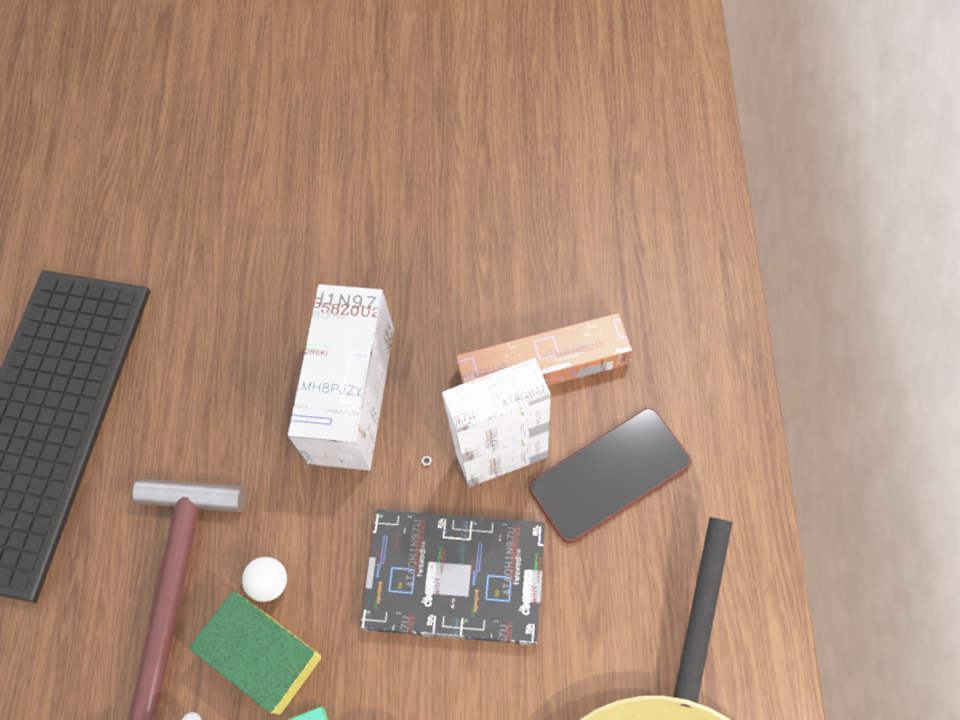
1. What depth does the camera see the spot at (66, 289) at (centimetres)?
approximately 112.1 cm
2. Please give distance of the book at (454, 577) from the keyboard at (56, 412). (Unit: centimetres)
approximately 46.8 cm
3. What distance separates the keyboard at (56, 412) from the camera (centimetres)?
approximately 106.5 cm
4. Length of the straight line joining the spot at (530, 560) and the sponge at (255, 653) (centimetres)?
approximately 27.6 cm
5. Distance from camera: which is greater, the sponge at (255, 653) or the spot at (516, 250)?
the spot at (516, 250)
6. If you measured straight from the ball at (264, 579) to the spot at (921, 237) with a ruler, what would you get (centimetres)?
approximately 80.2 cm
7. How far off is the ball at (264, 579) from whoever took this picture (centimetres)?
approximately 95.5 cm
